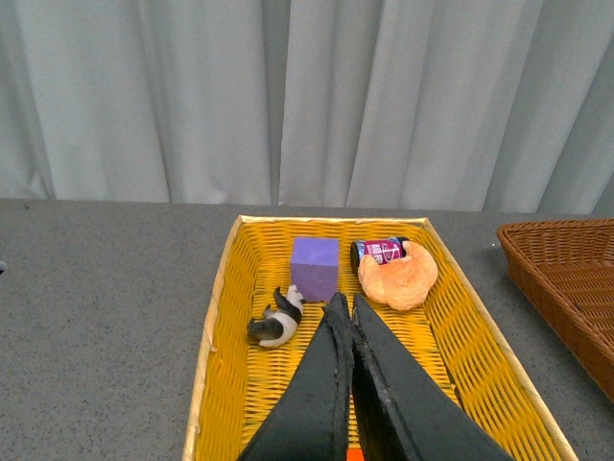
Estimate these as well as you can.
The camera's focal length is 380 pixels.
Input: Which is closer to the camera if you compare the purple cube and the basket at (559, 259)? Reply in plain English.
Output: Out of the purple cube and the basket at (559, 259), closest to the camera is the purple cube.
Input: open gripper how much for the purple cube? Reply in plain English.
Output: The physical width of the purple cube comes out to 55 mm.
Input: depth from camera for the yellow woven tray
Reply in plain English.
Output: The estimated depth of the yellow woven tray from the camera is 420 mm.
